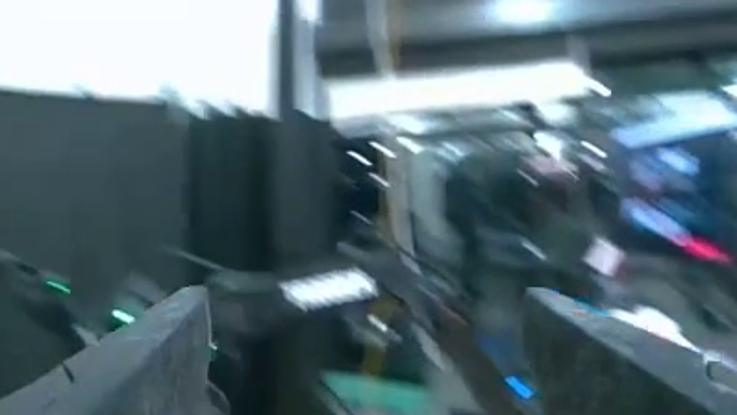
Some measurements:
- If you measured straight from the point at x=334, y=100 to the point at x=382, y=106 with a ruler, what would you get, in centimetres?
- Approximately 32.7 centimetres.
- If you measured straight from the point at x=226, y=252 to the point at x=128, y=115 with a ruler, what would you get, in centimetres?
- Approximately 81.8 centimetres.
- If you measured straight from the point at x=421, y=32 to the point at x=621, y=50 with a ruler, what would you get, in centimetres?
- Approximately 114.6 centimetres.
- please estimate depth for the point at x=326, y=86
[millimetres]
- It's roughly 4007 millimetres from the lens.
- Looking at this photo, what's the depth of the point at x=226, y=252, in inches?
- It's roughly 116.3 inches from the lens.
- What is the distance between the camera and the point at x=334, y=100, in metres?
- Looks like 3.985 metres.
